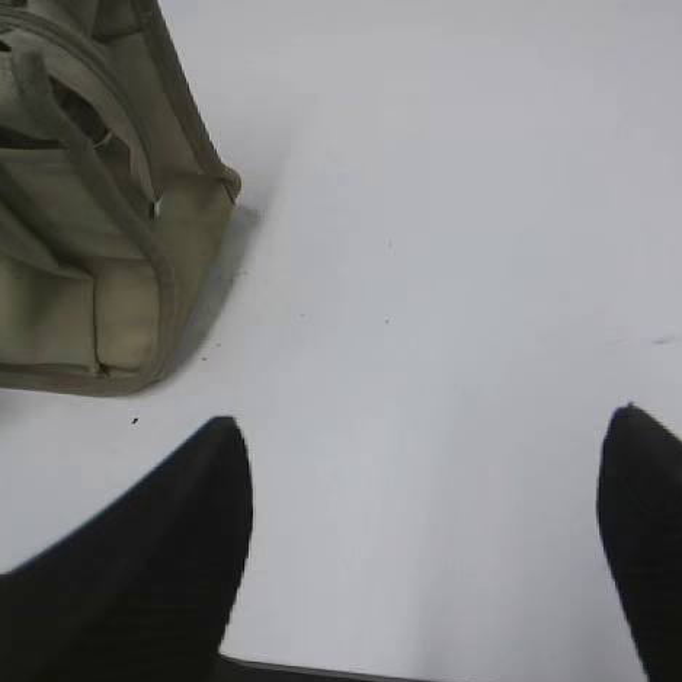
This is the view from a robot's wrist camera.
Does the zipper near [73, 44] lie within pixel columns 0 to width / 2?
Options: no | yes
yes
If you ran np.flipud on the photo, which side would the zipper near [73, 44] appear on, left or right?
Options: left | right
left
